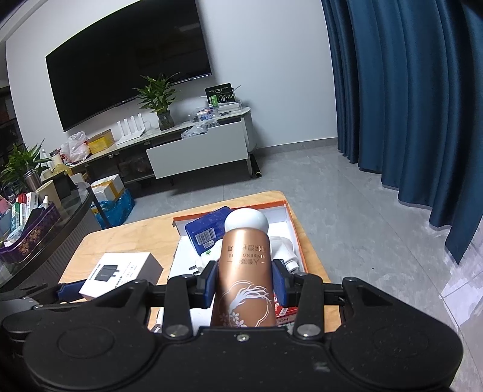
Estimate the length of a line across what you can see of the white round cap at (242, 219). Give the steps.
Actual size ~ 2.8 cm
Edges: (225, 219), (267, 221)
Size in pixels = sqrt((267 - 225)**2 + (221 - 219)**2) = 42 px
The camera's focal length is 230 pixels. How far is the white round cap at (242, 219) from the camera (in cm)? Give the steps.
Depth = focal length * actual size / size in pixels = 230 * 2.8 / 42 = 15.3 cm
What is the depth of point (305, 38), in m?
1.24
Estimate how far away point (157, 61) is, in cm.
126.5
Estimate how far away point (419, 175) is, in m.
0.84
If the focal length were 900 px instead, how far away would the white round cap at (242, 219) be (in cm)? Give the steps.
Depth = focal length * actual size / size in pixels = 900 * 2.8 / 42 = 60.0 cm
